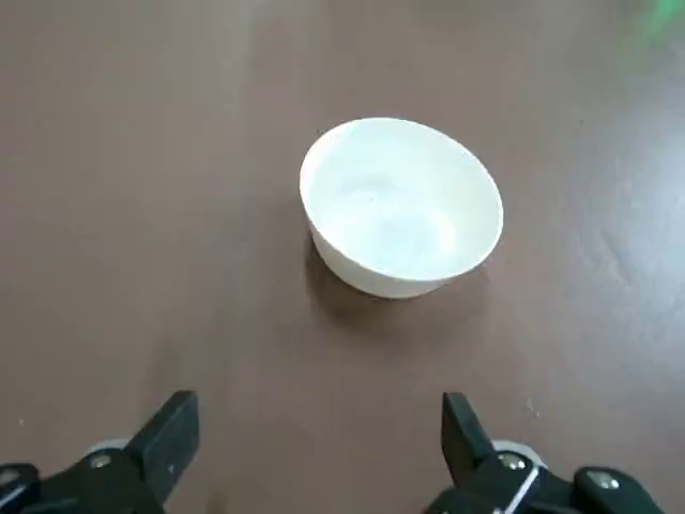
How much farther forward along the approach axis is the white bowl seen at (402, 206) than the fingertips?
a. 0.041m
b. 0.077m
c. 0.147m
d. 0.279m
c
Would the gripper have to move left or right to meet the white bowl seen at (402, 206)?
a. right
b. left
a
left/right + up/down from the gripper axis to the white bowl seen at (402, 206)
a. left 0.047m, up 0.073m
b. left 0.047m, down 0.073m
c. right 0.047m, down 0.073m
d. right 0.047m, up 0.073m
d
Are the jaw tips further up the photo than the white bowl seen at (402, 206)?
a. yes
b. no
b
